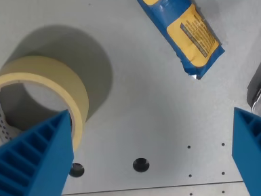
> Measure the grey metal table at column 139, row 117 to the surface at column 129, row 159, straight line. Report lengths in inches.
About 2.1 inches
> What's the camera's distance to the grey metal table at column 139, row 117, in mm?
About 419 millimeters
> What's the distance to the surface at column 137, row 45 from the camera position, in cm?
About 39.0 centimeters
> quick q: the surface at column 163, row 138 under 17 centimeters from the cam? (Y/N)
N
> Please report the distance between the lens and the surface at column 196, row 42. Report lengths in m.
About 0.359 meters
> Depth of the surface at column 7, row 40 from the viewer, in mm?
About 392 millimeters
